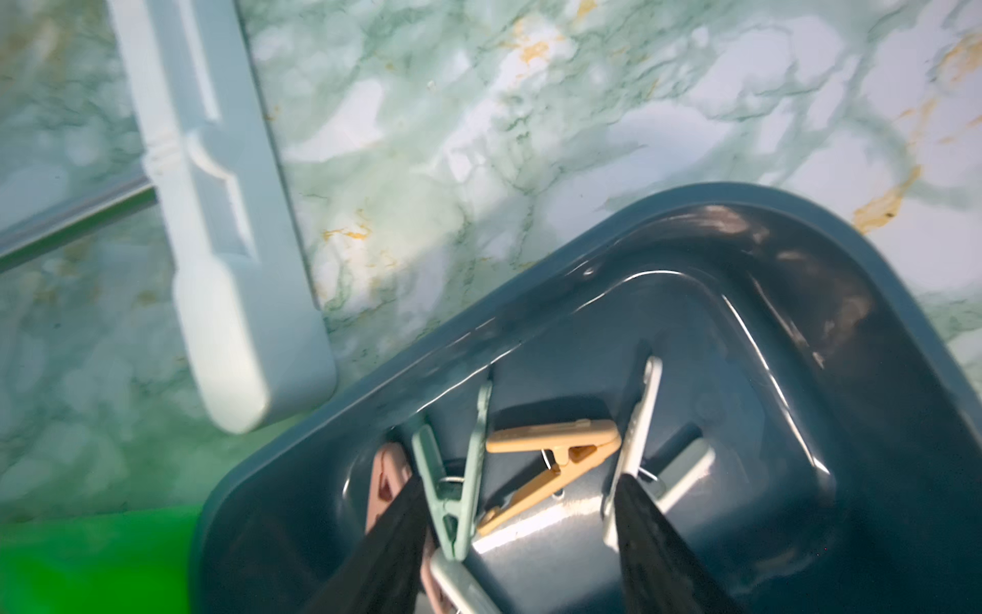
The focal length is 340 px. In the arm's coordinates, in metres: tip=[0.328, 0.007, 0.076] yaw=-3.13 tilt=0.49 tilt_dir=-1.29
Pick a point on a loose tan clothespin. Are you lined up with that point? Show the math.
Loose tan clothespin: pixel (577, 458)
Where the gripper would land: (530, 423)
Offset right in the picture: about 0.021 m
Offset up in the picture: about -0.012 m
Picture right, in the arm's axes = (cos(yaw), sin(yaw)) = (cos(-3.13), sin(-3.13)) = (-1.000, -0.012)
Picture up, in the arm's axes = (-sin(yaw), cos(yaw)) = (0.012, -1.000)
Move = offset right * picture right + offset up * picture up = 0.021 * (-1.000, -0.012) + (-0.012) * (0.012, -1.000) = (-0.021, 0.012) m
New position = tip + move = (0.328, 0.007) + (-0.021, 0.012) = (0.307, 0.019) m
Length of the move = sqrt((-0.021)^2 + 0.012^2) = 0.024 m
Lined up (within 0.02 m)? 0.024 >= 0.02, so no
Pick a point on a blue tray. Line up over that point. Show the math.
Blue tray: pixel (798, 255)
Where the gripper would land: (530, 423)
Offset right in the picture: about 0.083 m
Offset up in the picture: about 0.064 m
Picture right, in the arm's axes = (cos(yaw), sin(yaw)) = (cos(-3.13), sin(-3.13)) = (-1.000, -0.012)
Picture up, in the arm's axes = (-sin(yaw), cos(yaw)) = (0.012, -1.000)
Move = offset right * picture right + offset up * picture up = 0.083 * (-1.000, -0.012) + 0.064 * (0.012, -1.000) = (-0.082, -0.065) m
New position = tip + move = (0.328, 0.007) + (-0.082, -0.065) = (0.246, -0.058) m
Length of the move = sqrt((-0.082)^2 + (-0.065)^2) = 0.105 m
Already lined up (within 0.02 m)? 0.105 >= 0.02, so no
